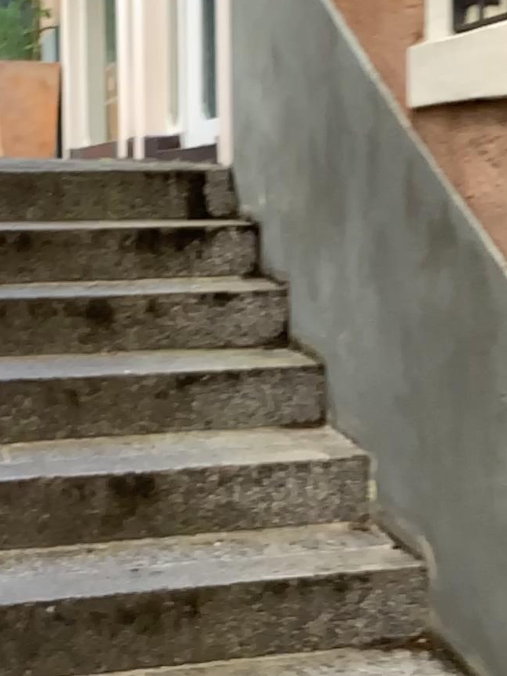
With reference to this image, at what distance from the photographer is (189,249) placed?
3754 millimetres

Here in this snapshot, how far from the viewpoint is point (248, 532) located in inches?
110

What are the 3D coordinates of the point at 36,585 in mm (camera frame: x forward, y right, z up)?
(2519, -425, -482)

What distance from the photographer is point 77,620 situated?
2.55 metres

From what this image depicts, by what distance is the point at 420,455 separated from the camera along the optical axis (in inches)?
106

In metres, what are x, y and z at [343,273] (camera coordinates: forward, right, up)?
(3.08, 0.22, 0.16)

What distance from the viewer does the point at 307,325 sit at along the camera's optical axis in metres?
3.35

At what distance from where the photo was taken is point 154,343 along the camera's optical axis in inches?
129

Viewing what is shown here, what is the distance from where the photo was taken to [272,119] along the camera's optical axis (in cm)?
361

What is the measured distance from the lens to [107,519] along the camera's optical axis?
2.76 metres

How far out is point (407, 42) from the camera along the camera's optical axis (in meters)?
2.57
